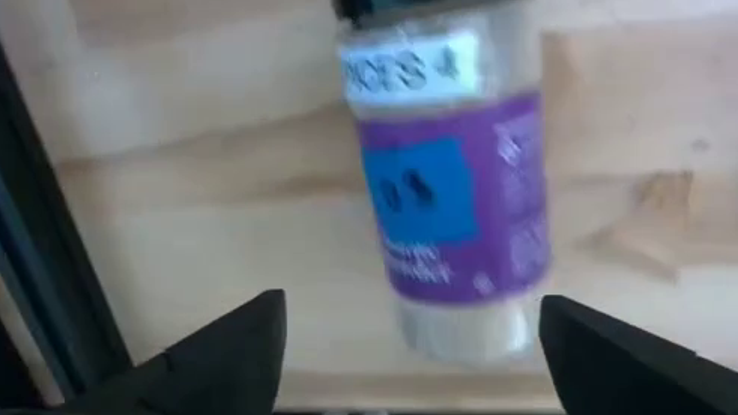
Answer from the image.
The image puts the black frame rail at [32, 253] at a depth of seventeen centimetres.
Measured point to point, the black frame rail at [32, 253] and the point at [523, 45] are seventeen centimetres apart.
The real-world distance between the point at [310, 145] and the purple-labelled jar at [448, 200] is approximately six centimetres.
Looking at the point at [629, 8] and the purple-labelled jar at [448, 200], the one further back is the point at [629, 8].
